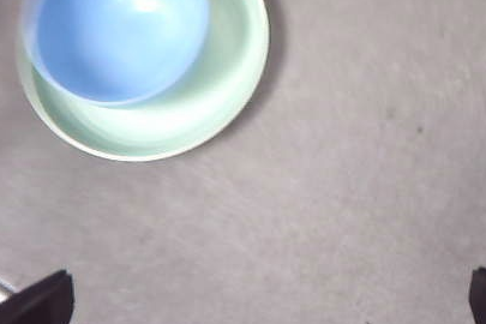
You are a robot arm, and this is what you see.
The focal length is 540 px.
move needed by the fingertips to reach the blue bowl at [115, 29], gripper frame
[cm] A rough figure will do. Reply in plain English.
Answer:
Looks like 13 centimeters to the left, 1 centimeter up and 35 centimeters forward.
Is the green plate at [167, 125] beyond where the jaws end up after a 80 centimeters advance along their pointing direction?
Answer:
No.
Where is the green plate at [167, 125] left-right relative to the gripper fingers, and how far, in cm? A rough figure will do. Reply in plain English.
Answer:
8 centimeters to the left, roughly.
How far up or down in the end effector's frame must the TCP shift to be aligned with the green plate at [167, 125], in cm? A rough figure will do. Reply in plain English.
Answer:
The up/down offset of the green plate at [167, 125] from the tool axis, in gripper coordinates, is 6 centimeters down.
